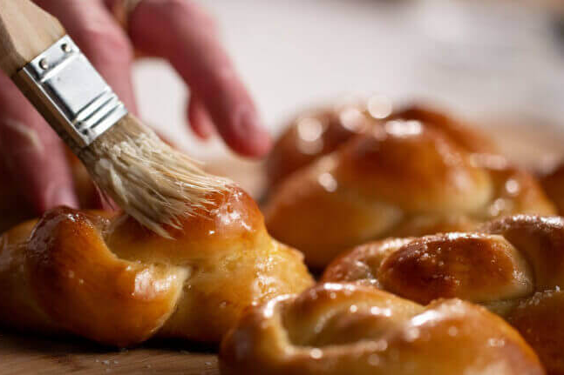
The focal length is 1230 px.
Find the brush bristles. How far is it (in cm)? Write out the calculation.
Pixel: (147, 175)
Opposite edges: (91, 143), (201, 206)
Apparent size = √((201 − 91)² + (206 − 143)²) = 127 px
True size ≈ 3.7 cm
Depth = focal length × true size ÷ apparent size = 1230 × 3.7 ÷ 127 = 35.8 cm
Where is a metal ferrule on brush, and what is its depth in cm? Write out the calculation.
Pixel: (71, 94)
Opposite edges: (38, 55), (102, 132)
Apparent size = √((102 − 38)² + (132 − 55)²) = 100 px
True size ≈ 2.9 cm
Depth = focal length × true size ÷ apparent size = 1230 × 2.9 ÷ 100 = 35.7 cm
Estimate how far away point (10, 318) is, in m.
0.375
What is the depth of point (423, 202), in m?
0.444
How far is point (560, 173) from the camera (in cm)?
49.4
